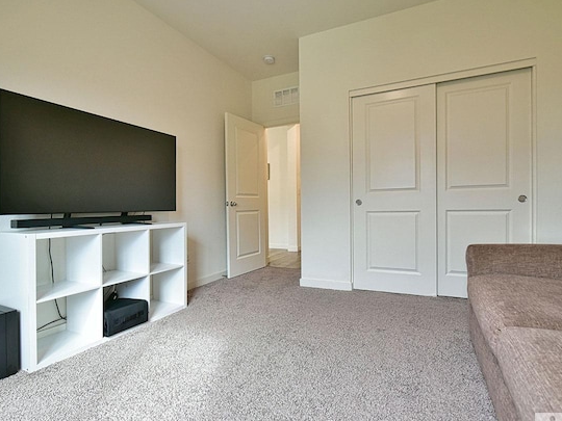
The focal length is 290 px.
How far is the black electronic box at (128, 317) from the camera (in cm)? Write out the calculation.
Edges: (103, 317), (148, 317)
Physical span: about 29.0 cm
Span in the image = 148 - 103 = 45 px
Depth = focal length * physical span / span in the image = 290 * 29.0 / 45 = 186.9 cm
